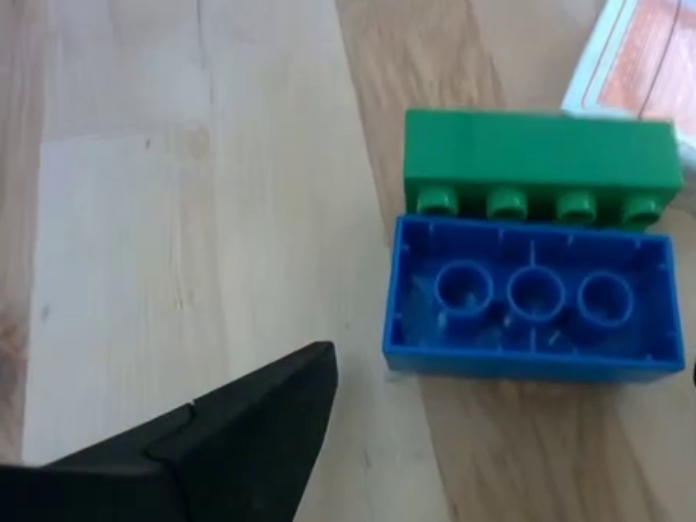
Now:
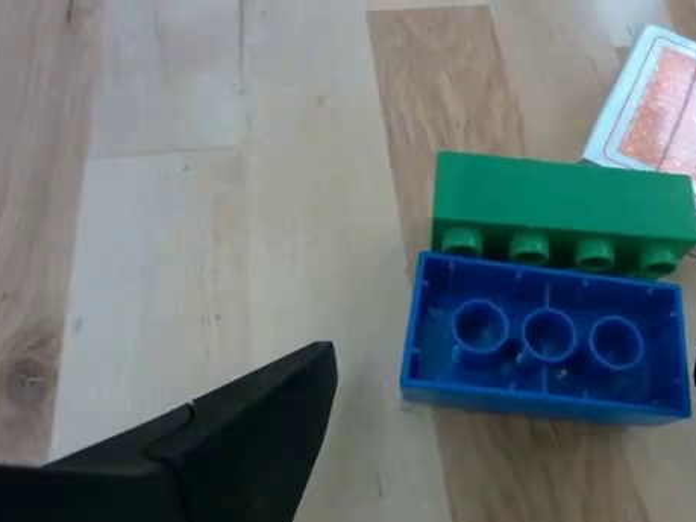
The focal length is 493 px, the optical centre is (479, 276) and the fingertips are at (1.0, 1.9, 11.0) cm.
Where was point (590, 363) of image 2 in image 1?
[580, 321]
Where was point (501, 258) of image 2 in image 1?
[479, 217]
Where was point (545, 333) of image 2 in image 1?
[531, 291]
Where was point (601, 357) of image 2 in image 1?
[591, 314]
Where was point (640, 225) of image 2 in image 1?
[621, 175]
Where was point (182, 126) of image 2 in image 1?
[143, 100]
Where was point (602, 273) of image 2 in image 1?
[586, 227]
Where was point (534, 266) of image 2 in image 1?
[516, 224]
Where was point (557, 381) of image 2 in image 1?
[546, 341]
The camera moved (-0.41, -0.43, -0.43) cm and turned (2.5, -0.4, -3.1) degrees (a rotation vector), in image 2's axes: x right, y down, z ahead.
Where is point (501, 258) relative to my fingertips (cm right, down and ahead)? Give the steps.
In image 1: (479, 217)
Lens distortion: small
With the camera's turn undone = (479, 217) rotated by (-2.5, 0.4, 3.1) degrees = (485, 239)
Shift in y = 239 − 258 = -19 px
Pixels from centre = 239 − 276 = -37 px
Depth = (focal length × move down − pixels from centre × move ahead) ÷ shift = (493 × (-0.43) − (-37) × (-0.43)) ÷ (-19) = (-211.99 − 15.91) ÷ (-19) = -227.9 ÷ (-19) = 12.0 cm
Right of the camera = (x − centre x) × depth ÷ focal length = (501 − 479) × 12.0 ÷ 493 = 0.5 cm
Down from the camera = (y − centre y) × depth ÷ focal length = (258 − 276) × 12.0 ÷ 493 = -0.4 cm
From the fingertips = (right, down, depth) − fingertips = (0.5, -0.4, 12.0) − (1.0, 1.9, 11.0) = (-0.5, -2.3, 1.0) cm
Between the fingers? no
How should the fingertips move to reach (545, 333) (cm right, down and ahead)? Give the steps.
In image 1: (531, 291)
Lens distortion: small
With the camera's turn undone = (531, 291) rotated by (-2.5, 0.4, 3.1) degrees = (533, 315)
Shift in y = 315 − 333 = -18 px
Pixels from centre = 315 − 276 = 39 px
Depth = (focal length × move down − pixels from centre × move ahead) ÷ shift = (493 × (-0.43) − 39 × (-0.43)) ÷ (-18) = (-211.99 − (-16.77)) ÷ (-18) = -195.22 ÷ (-18) = 10.8 cm
Right of the camera = (x − centre x) × depth ÷ focal length = (545 − 479) × 10.8 ÷ 493 = 1.4 cm
Down from the camera = (y − centre y) × depth ÷ focal length = (333 − 276) × 10.8 ÷ 493 = 1.2 cm
From the fingertips = (right, down, depth) − fingertips = (1.4, 1.2, 10.8) − (1.0, 1.9, 11.0) = (0.4, -0.7, -0.2) cm
Between the fingers? yes
